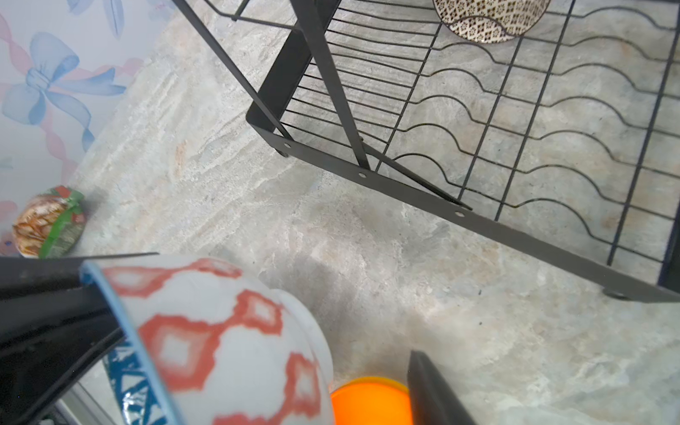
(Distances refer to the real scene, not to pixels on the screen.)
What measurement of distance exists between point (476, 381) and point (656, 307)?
0.518ft

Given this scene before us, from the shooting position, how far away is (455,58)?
13.18 inches

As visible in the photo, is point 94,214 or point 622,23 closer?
point 622,23

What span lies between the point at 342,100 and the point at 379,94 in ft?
0.64

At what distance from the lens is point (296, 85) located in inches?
14.73

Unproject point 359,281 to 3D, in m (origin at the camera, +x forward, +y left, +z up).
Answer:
(0.312, -0.021, -0.070)

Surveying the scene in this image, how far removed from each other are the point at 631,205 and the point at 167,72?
649 mm

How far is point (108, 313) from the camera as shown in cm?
10.1

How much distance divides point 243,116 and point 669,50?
47.9 centimetres

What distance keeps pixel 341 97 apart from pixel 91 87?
60.3 centimetres

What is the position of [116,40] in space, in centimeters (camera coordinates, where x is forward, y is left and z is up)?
(53.6, 42.5, 30.8)

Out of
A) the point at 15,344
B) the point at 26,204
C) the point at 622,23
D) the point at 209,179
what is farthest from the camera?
the point at 26,204

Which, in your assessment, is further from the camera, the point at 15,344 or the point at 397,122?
the point at 397,122

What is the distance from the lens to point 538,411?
0.24 m

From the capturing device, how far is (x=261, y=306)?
8.0 cm

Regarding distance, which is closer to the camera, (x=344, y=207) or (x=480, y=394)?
(x=480, y=394)

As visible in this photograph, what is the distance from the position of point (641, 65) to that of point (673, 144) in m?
0.08

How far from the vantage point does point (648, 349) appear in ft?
0.76

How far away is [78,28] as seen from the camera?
486mm

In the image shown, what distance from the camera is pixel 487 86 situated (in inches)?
12.33

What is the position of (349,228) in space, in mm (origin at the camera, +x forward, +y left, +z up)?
(330, -10, -17)

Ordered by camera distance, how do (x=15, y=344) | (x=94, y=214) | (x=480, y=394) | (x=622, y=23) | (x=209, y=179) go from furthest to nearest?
1. (x=94, y=214)
2. (x=209, y=179)
3. (x=622, y=23)
4. (x=480, y=394)
5. (x=15, y=344)

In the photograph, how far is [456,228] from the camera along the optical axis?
29.8 cm
